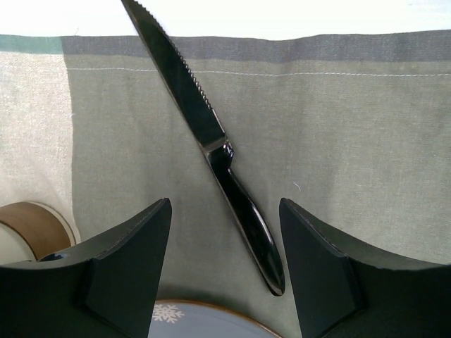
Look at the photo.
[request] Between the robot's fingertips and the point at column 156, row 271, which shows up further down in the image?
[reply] the point at column 156, row 271
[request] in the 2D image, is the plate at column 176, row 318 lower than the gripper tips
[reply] yes
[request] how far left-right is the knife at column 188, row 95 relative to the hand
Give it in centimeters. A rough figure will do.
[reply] 2 cm to the left
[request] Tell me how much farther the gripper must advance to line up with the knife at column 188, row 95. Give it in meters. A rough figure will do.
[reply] approx. 0.06 m
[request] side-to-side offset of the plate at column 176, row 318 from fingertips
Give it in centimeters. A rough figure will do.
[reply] 3 cm to the left
